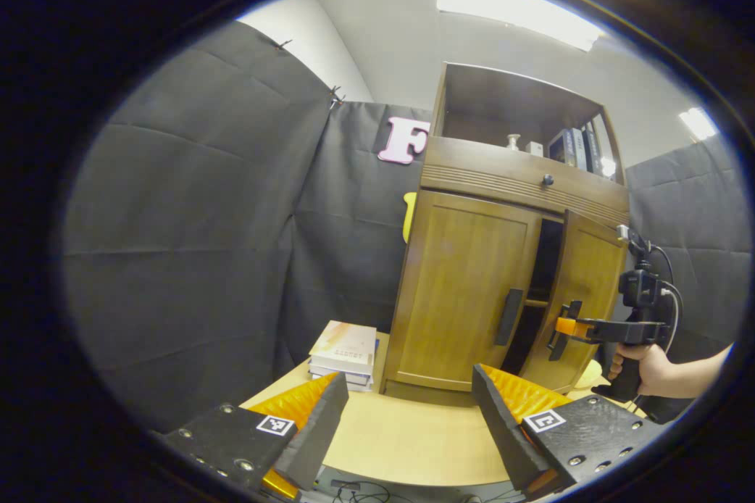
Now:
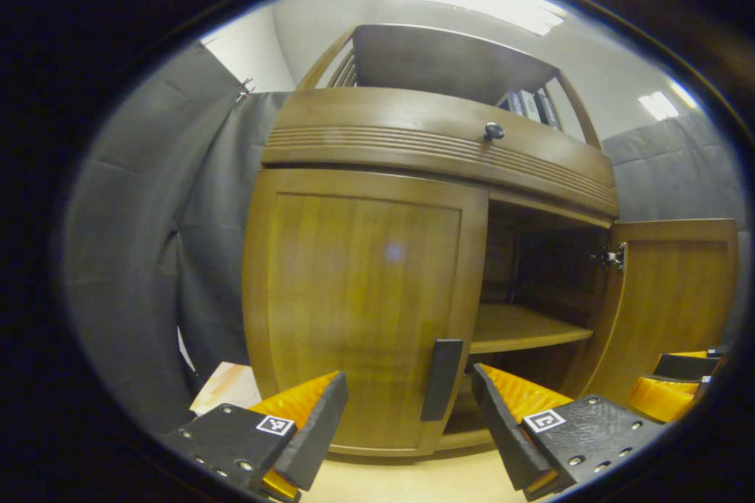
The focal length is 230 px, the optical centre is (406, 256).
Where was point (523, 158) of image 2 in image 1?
[565, 195]
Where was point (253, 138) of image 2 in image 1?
[356, 143]
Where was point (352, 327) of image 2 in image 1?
[467, 280]
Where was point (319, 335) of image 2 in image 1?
[449, 283]
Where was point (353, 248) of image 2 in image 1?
[474, 240]
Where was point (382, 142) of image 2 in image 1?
[489, 184]
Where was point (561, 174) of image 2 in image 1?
[588, 204]
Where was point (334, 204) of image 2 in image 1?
[466, 216]
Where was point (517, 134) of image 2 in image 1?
[562, 179]
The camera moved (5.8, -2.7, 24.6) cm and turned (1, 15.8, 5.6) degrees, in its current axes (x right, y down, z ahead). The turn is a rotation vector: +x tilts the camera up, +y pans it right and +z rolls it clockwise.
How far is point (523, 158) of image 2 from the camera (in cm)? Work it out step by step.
Match in image 1: (565, 195)
Lens distortion: too large to triangulate
Estimated depth ≈ 25.9 cm
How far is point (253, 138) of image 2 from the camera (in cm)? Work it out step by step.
Match in image 1: (356, 143)
Lens distortion: too large to triangulate
Estimated depth ≈ 68.6 cm
